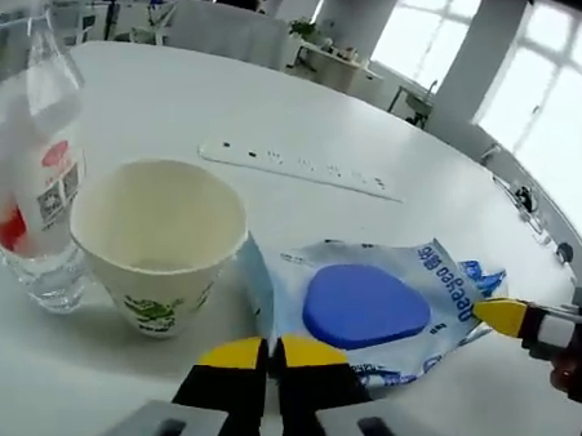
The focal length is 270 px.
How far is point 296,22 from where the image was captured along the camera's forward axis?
2811 mm

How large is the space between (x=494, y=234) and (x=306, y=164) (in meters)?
0.482

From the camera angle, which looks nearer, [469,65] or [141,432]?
[141,432]

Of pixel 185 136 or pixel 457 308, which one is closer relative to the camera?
pixel 457 308

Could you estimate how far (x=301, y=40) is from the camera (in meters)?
2.824

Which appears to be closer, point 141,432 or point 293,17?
point 141,432

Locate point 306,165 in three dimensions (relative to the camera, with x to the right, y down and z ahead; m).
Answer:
(0.020, -0.067, 0.347)

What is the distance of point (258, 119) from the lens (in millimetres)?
406

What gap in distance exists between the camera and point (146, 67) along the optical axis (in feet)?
1.464

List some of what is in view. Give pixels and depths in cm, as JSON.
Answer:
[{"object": "paper cup", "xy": [160, 243], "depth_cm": 13.9}, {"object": "blue-pad packet", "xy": [373, 308], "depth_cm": 17.0}]

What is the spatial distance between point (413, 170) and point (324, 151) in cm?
23.8

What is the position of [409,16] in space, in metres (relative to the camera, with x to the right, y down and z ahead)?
(1.826, -2.968, 2.924)

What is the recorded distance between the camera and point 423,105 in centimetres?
227.4

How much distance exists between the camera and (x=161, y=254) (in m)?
0.145

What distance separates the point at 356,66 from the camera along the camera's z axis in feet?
9.088

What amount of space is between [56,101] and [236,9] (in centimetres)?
102.9

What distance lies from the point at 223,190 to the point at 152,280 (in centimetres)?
5.6

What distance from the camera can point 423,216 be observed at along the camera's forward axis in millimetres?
381
